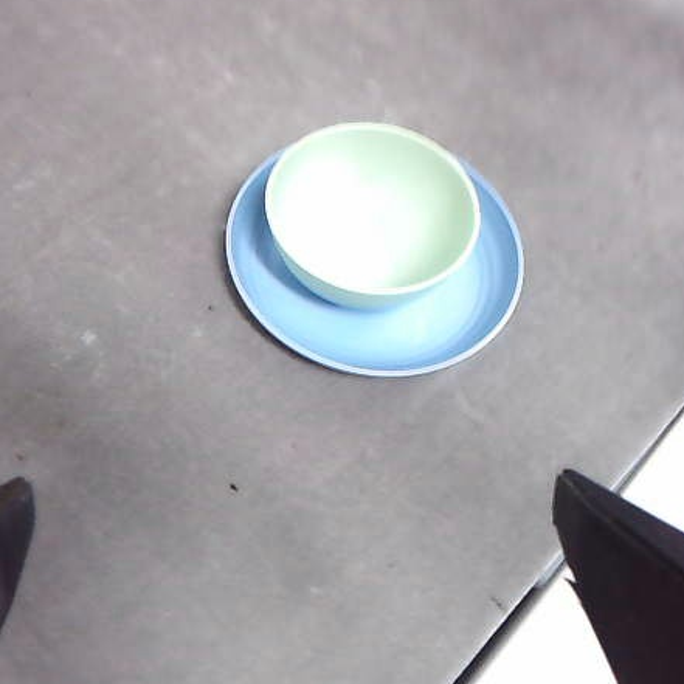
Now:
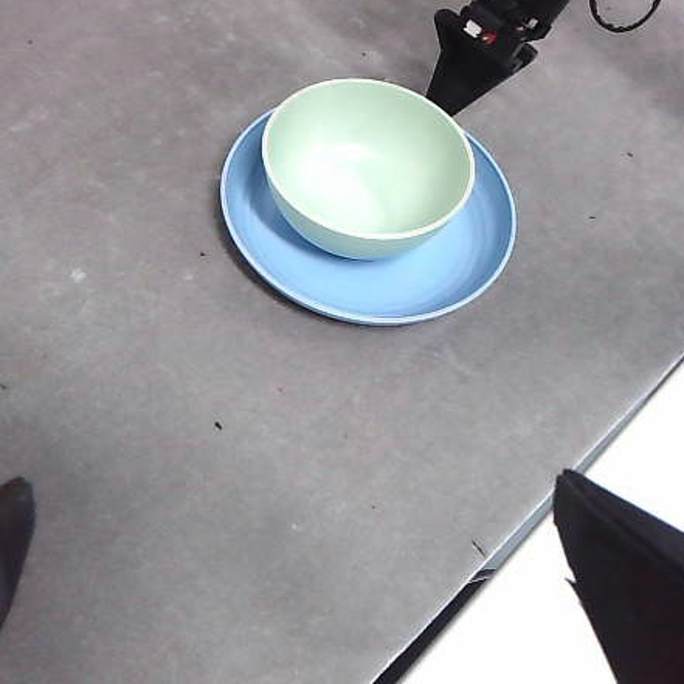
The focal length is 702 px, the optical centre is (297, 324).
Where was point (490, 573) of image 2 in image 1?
[511, 627]
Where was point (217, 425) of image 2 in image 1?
[233, 487]
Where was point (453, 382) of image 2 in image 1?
[466, 430]
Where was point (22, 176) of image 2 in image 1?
[28, 236]
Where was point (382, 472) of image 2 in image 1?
[398, 528]
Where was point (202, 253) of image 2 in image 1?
[210, 307]
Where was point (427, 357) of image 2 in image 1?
[439, 405]
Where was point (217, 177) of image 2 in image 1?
[222, 227]
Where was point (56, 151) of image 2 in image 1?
[60, 208]
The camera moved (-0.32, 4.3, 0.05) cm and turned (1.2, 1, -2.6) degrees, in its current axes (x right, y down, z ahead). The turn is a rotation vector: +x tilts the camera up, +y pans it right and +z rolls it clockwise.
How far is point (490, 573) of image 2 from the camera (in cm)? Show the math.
Match in image 1: (511, 627)
Lens distortion: small
With the camera's turn undone = (511, 627) rotated by (-1.2, -1, 2.6) degrees = (485, 652)
Parallax in y = 652 - 573 = 79 px
Pixels from centre = 652 - 324 = 328 px
Depth = (focal length * move down - pixels from centre * move ahead) / parallax = (702 * 4.3 - 328 * 0.05) / 79 = (3018.6 - 16.4) / 79 = 3002.2 / 79 = 38.0 cm
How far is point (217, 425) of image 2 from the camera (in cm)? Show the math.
Match in image 1: (233, 487)
Lens distortion: small
With the camera's turn undone = (233, 487) rotated by (-1.2, -1, 2.6) degrees = (213, 500)
Parallax in y = 500 - 425 = 75 px
Pixels from centre = 500 - 324 = 176 px
Depth = (focal length * move down - pixels from centre * move ahead) / parallax = (702 * 4.3 - 176 * 0.05) / 75 = (3018.6 - 8.8) / 75 = 3009.8 / 75 = 40.1 cm
